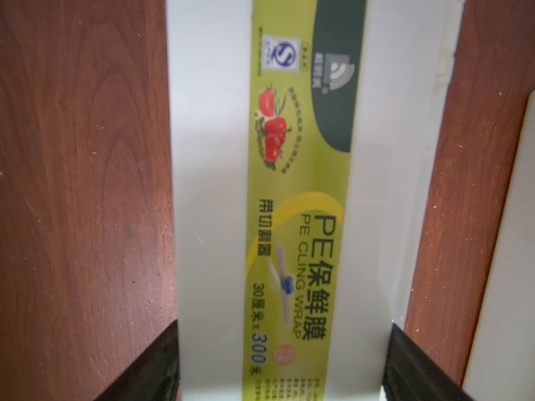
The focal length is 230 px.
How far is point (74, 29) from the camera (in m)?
0.13
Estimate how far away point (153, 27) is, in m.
0.13
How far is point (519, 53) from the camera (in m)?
0.16
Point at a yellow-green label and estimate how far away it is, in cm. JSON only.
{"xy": [306, 33], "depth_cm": 5.7}
